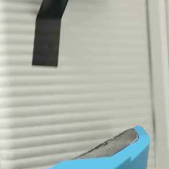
Q: At what distance from the camera does the spot at (107, 81) appear?
A: ~15.2 centimetres.
Q: How far does the camera sit from the spot at (19, 98)?
A: ~13.6 centimetres.
Q: distance from camera to the spot at (101, 81)?
A: ~15.1 centimetres.
Q: Q: distance between the spot at (94, 58) and the spot at (101, 81)?
A: ~1.4 centimetres.
